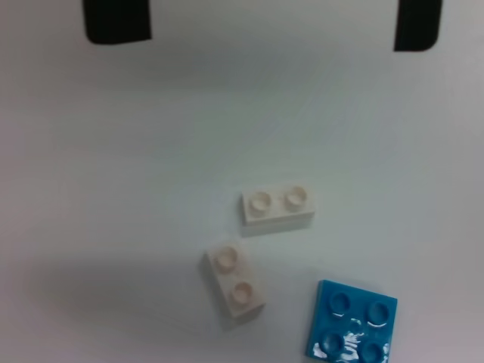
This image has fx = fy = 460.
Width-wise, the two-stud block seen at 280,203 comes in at 16mm.
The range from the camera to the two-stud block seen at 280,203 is 206mm.
